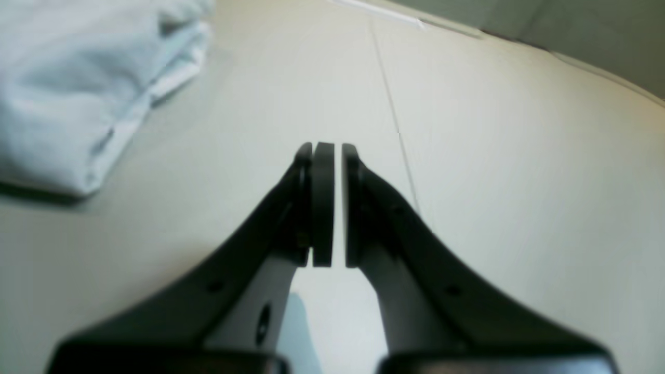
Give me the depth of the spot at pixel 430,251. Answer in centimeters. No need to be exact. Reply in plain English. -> The range from the camera to the spot at pixel 430,251 is 7 cm.
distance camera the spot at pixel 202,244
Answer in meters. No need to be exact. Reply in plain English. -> The distance from the camera to the spot at pixel 202,244 is 0.18 m.
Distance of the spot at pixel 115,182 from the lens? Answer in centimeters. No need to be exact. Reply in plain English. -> Along the camera's viewing axis, the spot at pixel 115,182 is 19 cm out.
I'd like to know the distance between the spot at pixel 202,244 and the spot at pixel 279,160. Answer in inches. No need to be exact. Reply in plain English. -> The distance from the spot at pixel 202,244 to the spot at pixel 279,160 is 4 in.
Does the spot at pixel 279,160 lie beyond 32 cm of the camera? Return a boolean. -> False
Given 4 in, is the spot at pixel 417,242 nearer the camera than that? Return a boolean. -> True
